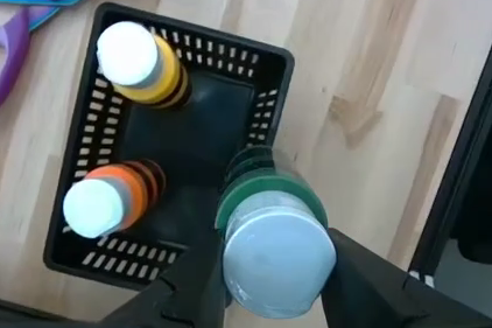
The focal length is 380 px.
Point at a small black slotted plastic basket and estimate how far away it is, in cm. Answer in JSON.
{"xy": [190, 138], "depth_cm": 26.1}
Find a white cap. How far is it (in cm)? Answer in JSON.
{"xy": [125, 46], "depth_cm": 15.8}
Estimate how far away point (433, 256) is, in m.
0.276
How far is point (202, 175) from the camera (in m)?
0.264
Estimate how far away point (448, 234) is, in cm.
27.6
